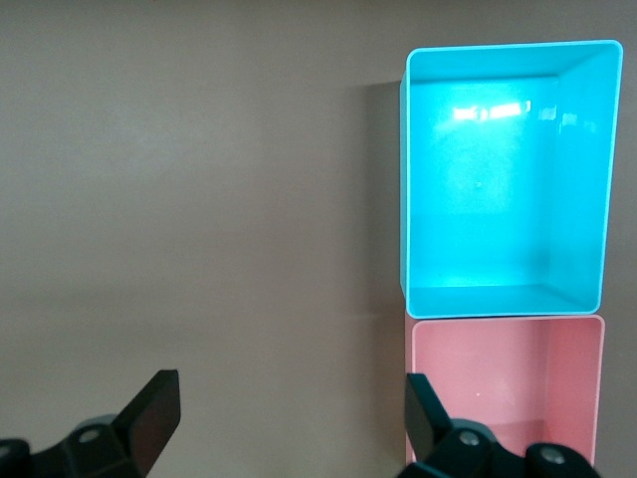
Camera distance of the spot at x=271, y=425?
Around 619 mm.

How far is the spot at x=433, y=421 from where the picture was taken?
114 mm or so.

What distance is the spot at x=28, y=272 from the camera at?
589 mm.

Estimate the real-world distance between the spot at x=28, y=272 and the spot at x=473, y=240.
Around 679 mm.

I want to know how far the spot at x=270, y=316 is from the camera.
The spot at x=270, y=316 sits about 590 mm away.

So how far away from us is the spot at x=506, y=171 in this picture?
Looks like 549 mm.

